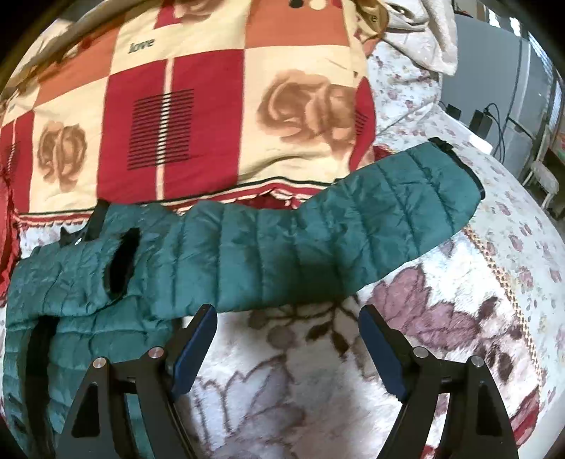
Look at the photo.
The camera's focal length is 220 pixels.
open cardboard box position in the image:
Not in this picture.
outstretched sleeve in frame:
YES.
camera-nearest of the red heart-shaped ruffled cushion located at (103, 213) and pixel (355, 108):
Not visible.
